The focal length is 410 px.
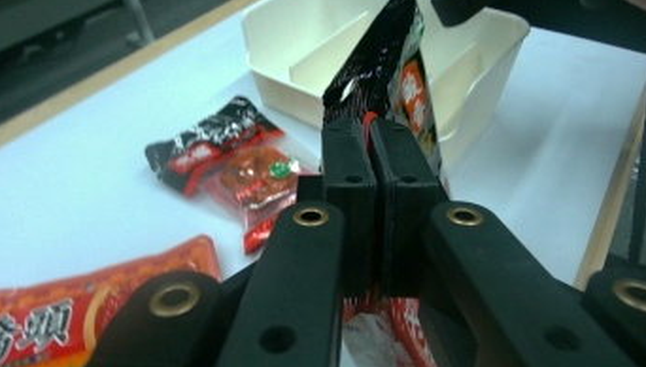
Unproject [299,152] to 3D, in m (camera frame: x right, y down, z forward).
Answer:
(-0.021, -0.028, 0.372)

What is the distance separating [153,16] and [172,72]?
1.898m

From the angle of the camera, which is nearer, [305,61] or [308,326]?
[308,326]

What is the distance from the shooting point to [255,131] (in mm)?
394

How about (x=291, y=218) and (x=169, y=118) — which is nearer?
(x=291, y=218)

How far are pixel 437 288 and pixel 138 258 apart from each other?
288mm

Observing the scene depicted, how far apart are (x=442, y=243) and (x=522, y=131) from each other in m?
0.355

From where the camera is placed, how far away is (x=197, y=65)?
504 millimetres

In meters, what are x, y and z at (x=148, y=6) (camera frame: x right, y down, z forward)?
(-0.938, -0.950, 2.197)

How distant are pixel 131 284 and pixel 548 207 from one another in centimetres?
31.8

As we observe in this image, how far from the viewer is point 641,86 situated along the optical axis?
0.407 m

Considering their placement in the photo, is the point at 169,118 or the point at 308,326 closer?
the point at 308,326

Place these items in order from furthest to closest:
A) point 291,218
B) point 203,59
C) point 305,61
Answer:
1. point 203,59
2. point 305,61
3. point 291,218

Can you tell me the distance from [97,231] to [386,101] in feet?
0.984

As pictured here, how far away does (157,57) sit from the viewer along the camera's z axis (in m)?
0.545

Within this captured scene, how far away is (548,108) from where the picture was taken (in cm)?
39.5

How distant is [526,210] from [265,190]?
0.675 feet

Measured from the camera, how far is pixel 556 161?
0.348 meters

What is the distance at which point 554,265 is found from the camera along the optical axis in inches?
11.11

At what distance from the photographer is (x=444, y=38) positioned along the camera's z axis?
15.41 inches

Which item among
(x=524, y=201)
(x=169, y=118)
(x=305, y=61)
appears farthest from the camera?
(x=169, y=118)

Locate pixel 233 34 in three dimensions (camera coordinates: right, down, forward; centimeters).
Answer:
(-12.0, -20.0, 55.0)

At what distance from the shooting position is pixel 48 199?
0.369 m
